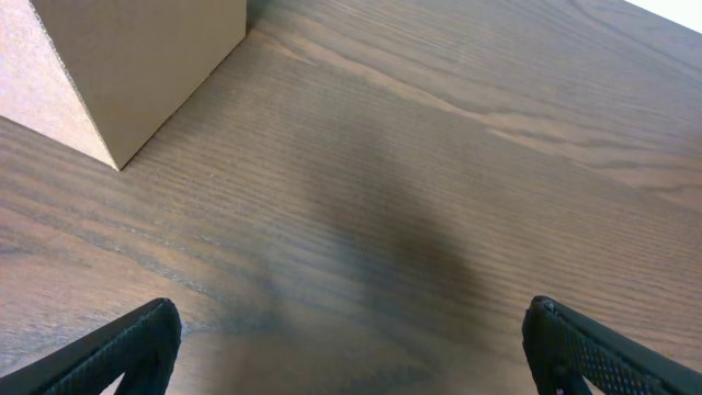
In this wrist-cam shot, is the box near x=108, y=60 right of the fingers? No.
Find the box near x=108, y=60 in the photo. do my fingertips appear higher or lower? Lower.
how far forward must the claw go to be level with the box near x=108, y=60 0.079 m.
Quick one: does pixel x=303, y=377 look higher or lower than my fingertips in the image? Lower.
